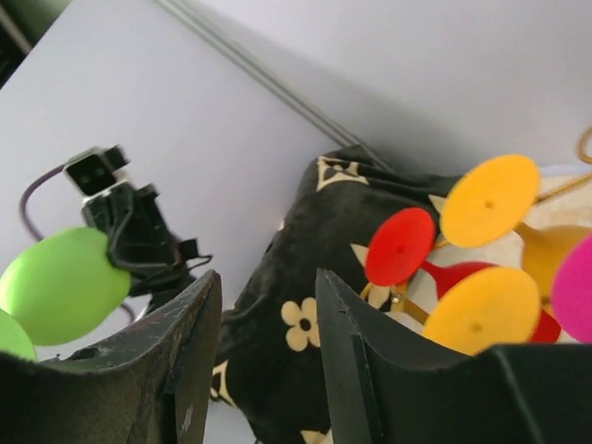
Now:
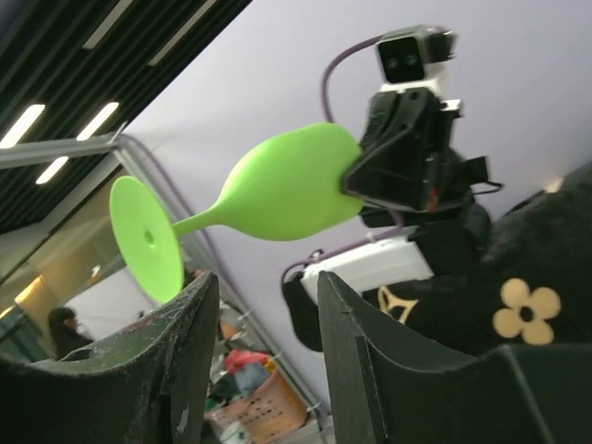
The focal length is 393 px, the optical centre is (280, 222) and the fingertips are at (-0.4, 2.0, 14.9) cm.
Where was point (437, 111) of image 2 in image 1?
[141, 196]
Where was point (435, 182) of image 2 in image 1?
[171, 240]
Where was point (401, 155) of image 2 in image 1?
[136, 230]
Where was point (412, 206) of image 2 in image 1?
[165, 262]
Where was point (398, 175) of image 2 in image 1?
[142, 244]
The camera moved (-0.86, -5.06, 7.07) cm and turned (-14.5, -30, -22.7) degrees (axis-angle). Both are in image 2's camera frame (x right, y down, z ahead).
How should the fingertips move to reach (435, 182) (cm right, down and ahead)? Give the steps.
Match in image 1: (171, 240)
Lens distortion: small
Without the rotation = (171, 240) rotated by (14.5, 30, 22.7) degrees = (399, 137)
Parallax in y = 137 − 182 = -45 px
Pixels from centre = 137 − 222 = -85 px
Depth = (focal length × move down − pixels from centre × move ahead) / parallax = (393 × (-5.06) − (-85) × 7.07) / (-45) = (-1988.58 − (-600.95)) / (-45) = -1387.63 / (-45) = 30.8 cm
Right of the camera = (x − centre x) × depth / focal length = (435 − 280) × 30.8 / 393 = 12.1 cm
Down from the camera = (y − centre y) × depth / focal length = (182 − 222) × 30.8 / 393 = -3.1 cm
Offset = (right, down, depth) − fingertips = (12.1, -3.1, 30.8) − (-0.4, 2.0, 14.9) = (12.5, -5.1, 15.9) cm
Between the fingers? no
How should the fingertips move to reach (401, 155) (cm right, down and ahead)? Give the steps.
Match in image 1: (136, 230)
Lens distortion: small
Without the rotation = (136, 230) rotated by (14.5, 30, 22.7) degrees = (371, 116)
Parallax in y = 116 − 155 = -39 px
Pixels from centre = 116 − 222 = -106 px
Depth = (focal length × move down − pixels from centre × move ahead) / parallax = (393 × (-5.06) − (-106) × 7.07) / (-39) = (-1988.58 − (-749.42)) / (-39) = -1239.16 / (-39) = 31.8 cm
Right of the camera = (x − centre x) × depth / focal length = (401 − 280) × 31.8 / 393 = 9.8 cm
Down from the camera = (y − centre y) × depth / focal length = (155 − 222) × 31.8 / 393 = -5.4 cm
Offset = (right, down, depth) − fingertips = (9.8, -5.4, 31.8) − (-0.4, 2.0, 14.9) = (10.2, -7.4, 16.9) cm
Between the fingers? no
